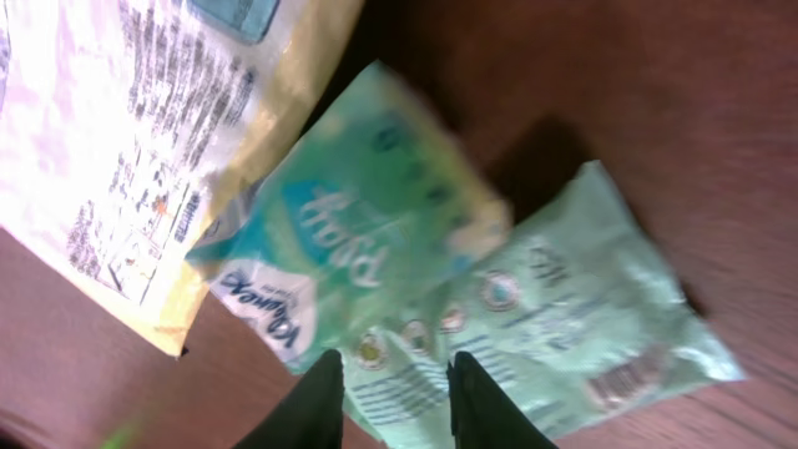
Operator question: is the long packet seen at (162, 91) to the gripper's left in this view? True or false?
true

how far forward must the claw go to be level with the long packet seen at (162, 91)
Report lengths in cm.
4.4 centimeters

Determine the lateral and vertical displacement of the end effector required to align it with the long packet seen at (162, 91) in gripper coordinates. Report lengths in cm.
6.5 centimeters left and 5.8 centimeters up

